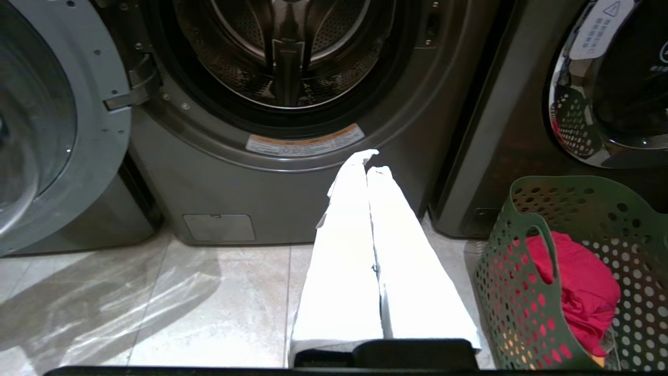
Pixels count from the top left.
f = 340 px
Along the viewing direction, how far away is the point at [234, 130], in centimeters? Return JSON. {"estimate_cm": 67.0}
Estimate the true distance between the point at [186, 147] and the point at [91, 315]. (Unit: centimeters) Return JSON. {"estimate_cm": 47.9}
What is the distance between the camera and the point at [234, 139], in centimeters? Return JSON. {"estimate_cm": 68.3}
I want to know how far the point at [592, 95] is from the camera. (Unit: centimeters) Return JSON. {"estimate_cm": 59.8}
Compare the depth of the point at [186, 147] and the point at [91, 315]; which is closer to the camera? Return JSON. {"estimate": "point at [186, 147]"}
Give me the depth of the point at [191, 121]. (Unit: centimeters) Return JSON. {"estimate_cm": 64.5}
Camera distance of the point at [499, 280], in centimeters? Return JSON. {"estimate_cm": 69.9}
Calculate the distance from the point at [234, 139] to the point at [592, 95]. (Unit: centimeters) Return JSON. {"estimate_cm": 66.7}
